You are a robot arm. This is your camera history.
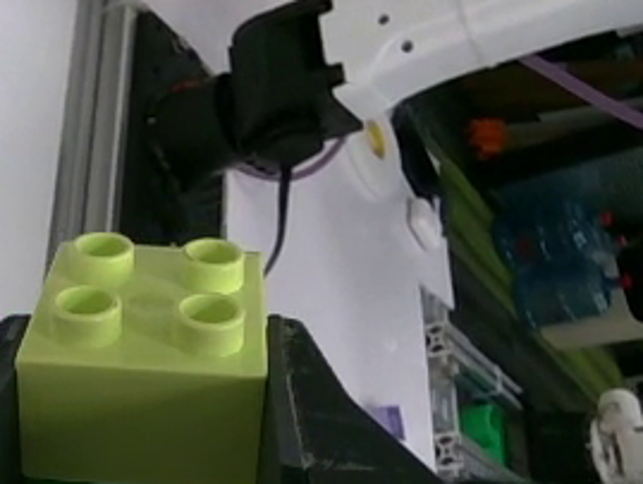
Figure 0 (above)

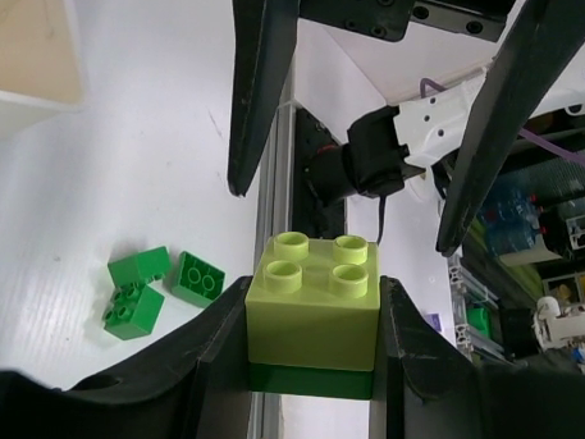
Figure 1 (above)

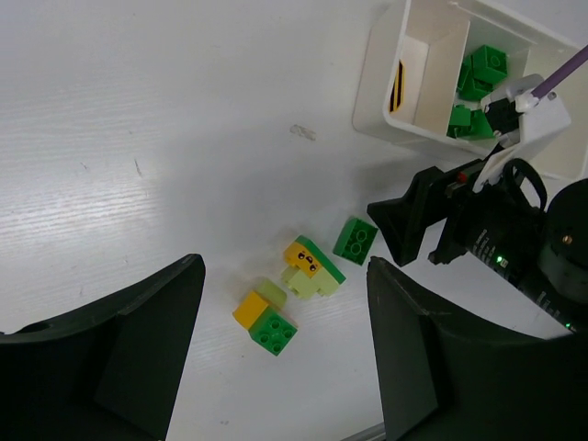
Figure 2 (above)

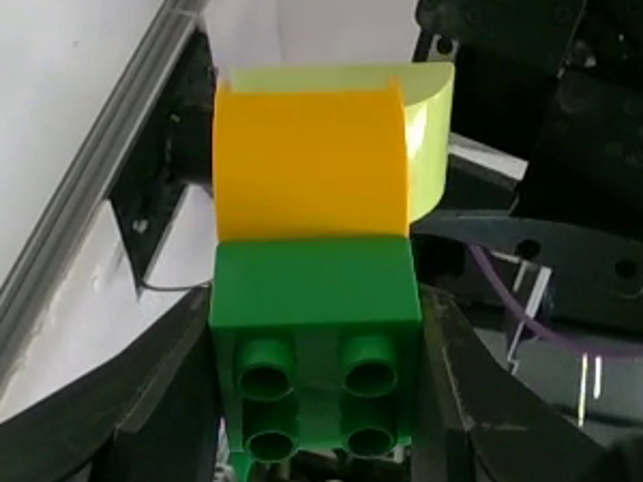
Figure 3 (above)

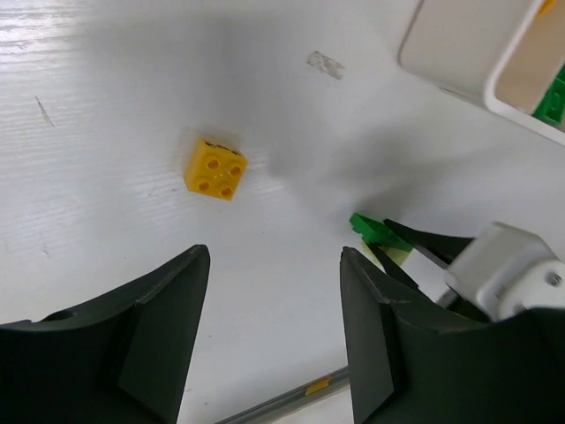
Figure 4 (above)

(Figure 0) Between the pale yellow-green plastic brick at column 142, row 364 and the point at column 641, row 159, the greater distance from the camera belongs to the point at column 641, row 159.
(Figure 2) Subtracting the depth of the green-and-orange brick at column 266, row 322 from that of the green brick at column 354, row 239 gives 83 millimeters.
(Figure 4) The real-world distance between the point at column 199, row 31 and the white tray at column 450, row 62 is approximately 149 millimeters.
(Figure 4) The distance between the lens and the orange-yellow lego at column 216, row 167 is 225 millimeters.
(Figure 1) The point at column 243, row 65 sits 143 millimeters from the camera.
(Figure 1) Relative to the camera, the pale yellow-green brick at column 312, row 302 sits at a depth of 118 millimeters.
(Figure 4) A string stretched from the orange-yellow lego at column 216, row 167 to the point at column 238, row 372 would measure 256 millimeters.
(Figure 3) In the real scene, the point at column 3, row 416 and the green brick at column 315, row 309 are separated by 418 millimeters, point to point.
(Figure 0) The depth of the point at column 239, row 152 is 598 millimeters.
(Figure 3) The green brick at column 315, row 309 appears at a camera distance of 127 millimeters.
